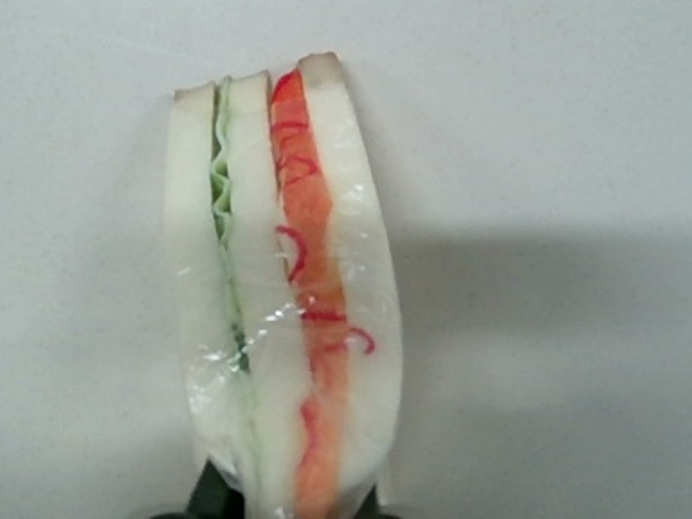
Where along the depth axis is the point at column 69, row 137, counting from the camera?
Roughly 197 mm from the viewpoint.
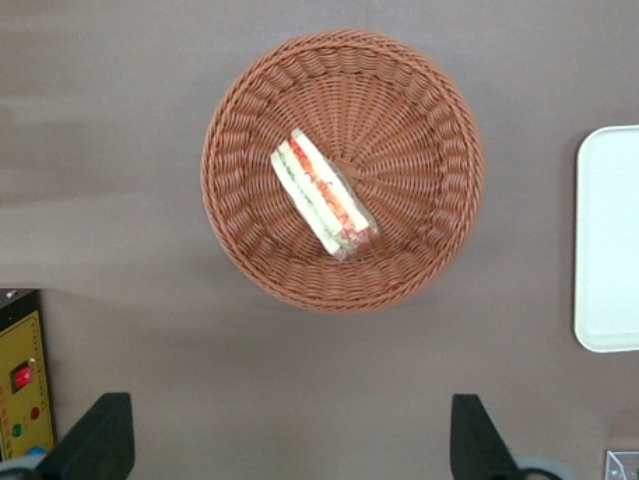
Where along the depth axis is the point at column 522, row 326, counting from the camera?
Roughly 641 mm from the viewpoint.
